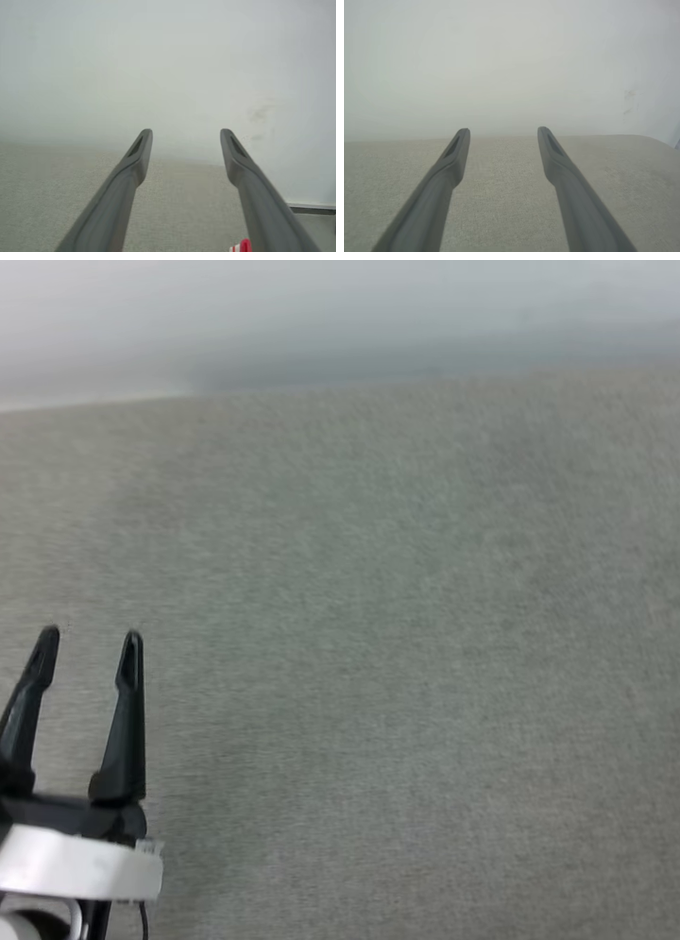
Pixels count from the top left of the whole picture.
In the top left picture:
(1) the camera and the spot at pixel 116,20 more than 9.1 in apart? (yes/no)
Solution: Yes.
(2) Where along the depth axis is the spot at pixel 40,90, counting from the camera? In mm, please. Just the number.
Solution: 590
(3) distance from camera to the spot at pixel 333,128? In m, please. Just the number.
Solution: 0.546
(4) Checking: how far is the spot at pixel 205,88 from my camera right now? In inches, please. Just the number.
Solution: 21.1
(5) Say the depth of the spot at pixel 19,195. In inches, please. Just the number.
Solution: 12.3
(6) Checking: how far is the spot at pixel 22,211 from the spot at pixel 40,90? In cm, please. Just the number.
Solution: 43.8
